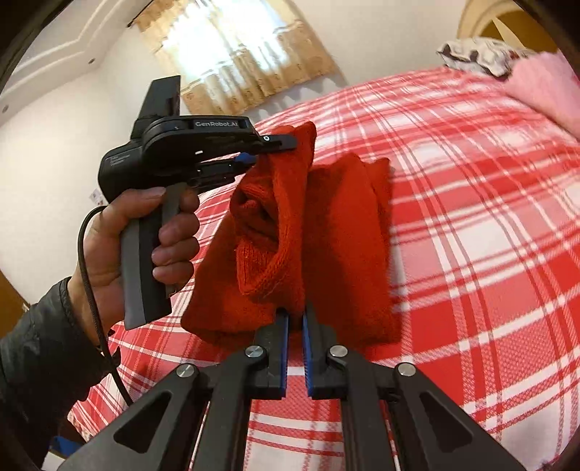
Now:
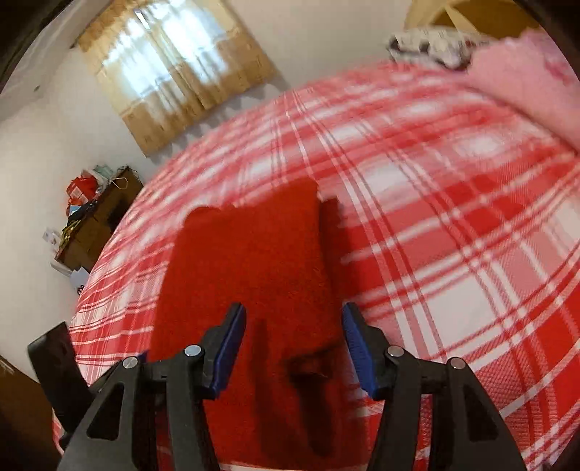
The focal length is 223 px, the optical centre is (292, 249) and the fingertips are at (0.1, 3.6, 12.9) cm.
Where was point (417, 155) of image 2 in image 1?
[456, 140]
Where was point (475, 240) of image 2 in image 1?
[495, 197]
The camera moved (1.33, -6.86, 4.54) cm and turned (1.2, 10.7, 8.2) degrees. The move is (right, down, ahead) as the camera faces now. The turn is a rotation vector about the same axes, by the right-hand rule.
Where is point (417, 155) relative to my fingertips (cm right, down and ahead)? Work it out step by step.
Same point in image 1: (456, 140)
Lens distortion: too large to triangulate
Estimated depth ≈ 23.1 cm
Right of the camera ≈ 15.8 cm
Down from the camera ≈ -11.9 cm
From the fingertips = (right, down, depth) − fingertips = (15.8, -11.9, 23.1) − (0.1, 3.6, 12.9) = (15.7, -15.5, 10.2) cm
Between the fingers? no
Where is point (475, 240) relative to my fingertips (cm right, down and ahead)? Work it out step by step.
Same point in image 1: (495, 197)
Lens distortion: too large to triangulate
Estimated depth ≈ 13.9 cm
Right of the camera ≈ 15.2 cm
Down from the camera ≈ -0.7 cm
From the fingertips = (right, down, depth) − fingertips = (15.2, -0.7, 13.9) − (0.1, 3.6, 12.9) = (15.1, -4.3, 1.0) cm
Between the fingers? no
